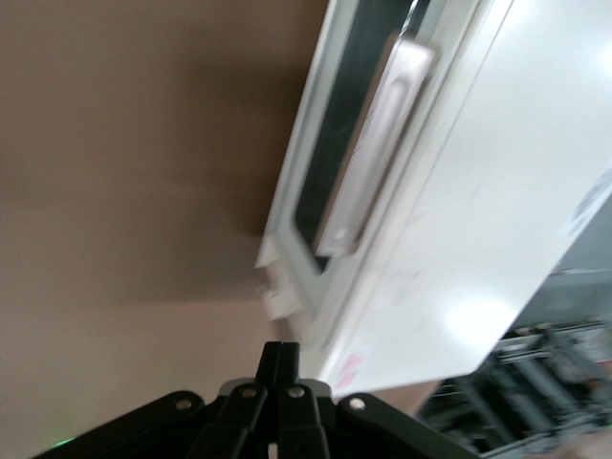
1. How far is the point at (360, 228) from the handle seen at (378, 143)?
Somewhere around 0.055 m.
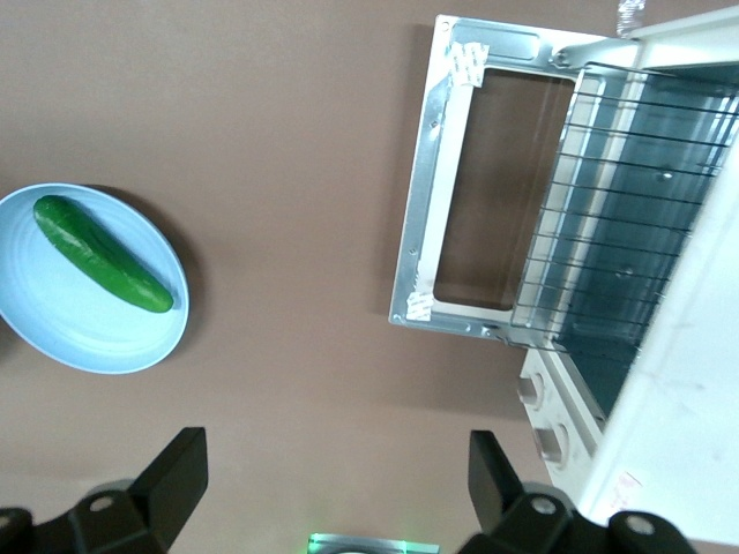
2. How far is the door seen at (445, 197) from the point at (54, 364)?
Somewhere around 0.522 m.
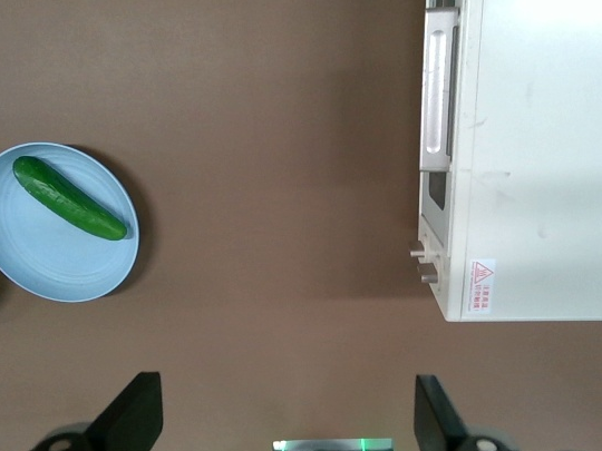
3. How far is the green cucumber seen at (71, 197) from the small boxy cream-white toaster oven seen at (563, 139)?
Somewhere around 0.566 m.
